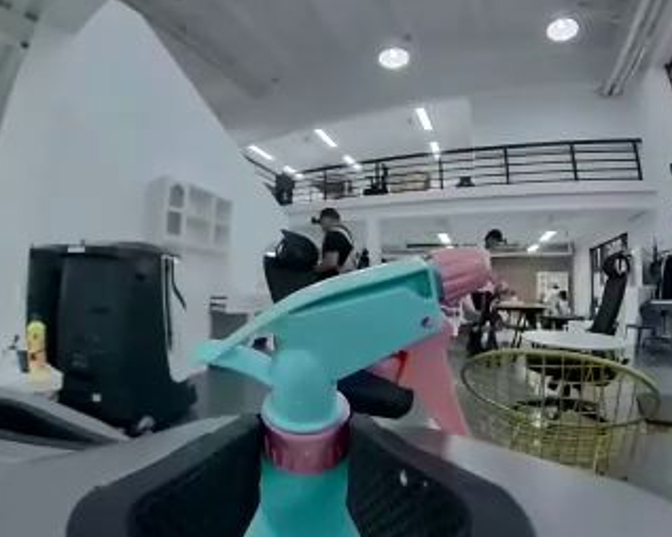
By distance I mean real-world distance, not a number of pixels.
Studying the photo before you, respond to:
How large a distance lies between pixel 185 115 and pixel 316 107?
12.318 ft

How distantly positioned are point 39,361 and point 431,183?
247.22 inches

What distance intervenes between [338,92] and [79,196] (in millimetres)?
5308

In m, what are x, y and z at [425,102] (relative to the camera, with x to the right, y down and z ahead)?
(1.704, -3.053, 5.486)

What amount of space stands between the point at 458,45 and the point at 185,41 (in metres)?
4.819

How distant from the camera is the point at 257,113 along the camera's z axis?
21.059 feet

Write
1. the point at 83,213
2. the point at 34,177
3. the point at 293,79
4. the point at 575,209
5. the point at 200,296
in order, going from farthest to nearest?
the point at 293,79 > the point at 575,209 > the point at 200,296 > the point at 83,213 > the point at 34,177

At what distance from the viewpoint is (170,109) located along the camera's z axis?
8.929 ft

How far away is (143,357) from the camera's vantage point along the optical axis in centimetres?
136.0

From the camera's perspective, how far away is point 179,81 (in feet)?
9.224

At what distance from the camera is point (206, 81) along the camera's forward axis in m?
5.658

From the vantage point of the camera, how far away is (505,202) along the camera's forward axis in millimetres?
4924

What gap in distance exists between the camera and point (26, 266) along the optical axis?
115.1 cm

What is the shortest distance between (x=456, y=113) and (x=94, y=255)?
22.077 feet

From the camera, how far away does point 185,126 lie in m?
2.920

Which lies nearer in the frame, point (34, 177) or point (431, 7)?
point (34, 177)

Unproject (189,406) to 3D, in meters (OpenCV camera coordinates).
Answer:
(-0.908, 0.883, 1.794)

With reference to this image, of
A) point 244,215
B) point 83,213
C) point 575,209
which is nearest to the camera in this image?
point 83,213

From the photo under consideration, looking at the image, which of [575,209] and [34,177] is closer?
[34,177]

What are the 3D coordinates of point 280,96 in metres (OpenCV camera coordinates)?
(-1.105, -3.635, 6.141)

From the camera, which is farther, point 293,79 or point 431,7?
point 293,79

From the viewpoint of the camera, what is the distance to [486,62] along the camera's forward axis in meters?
4.835

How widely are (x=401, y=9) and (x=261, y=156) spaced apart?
4492 millimetres
